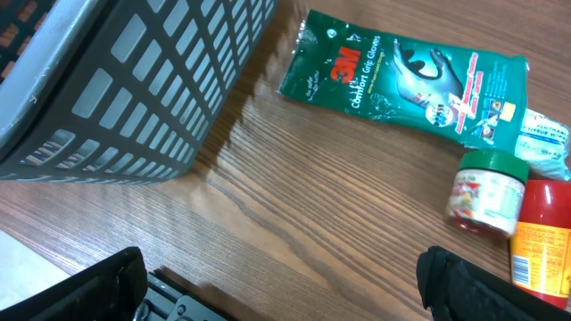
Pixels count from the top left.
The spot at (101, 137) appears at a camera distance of 18 cm.
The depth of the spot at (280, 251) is 36 cm.
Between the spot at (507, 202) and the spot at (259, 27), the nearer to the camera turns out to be the spot at (507, 202).
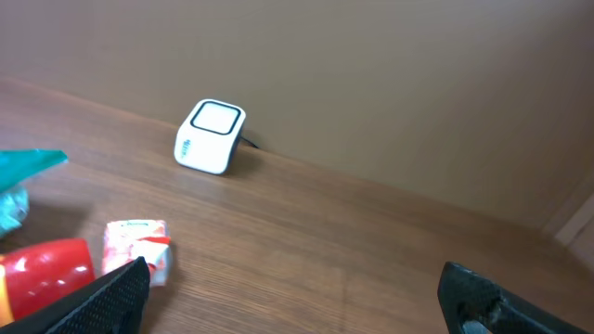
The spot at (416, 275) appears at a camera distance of 41 cm.
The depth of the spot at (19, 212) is 30 cm.
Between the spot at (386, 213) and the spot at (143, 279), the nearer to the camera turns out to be the spot at (143, 279).
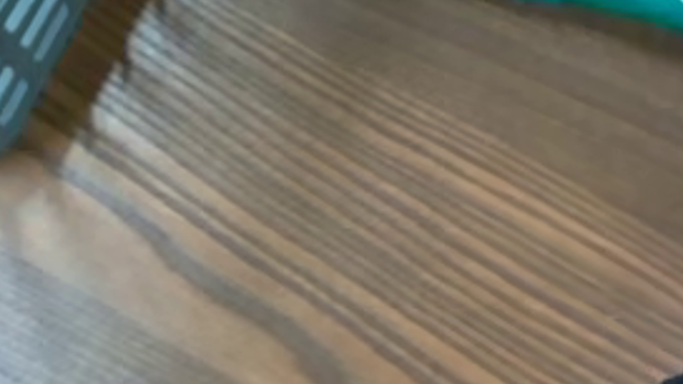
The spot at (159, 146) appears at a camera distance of 38 cm.
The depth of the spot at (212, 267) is 37 cm.
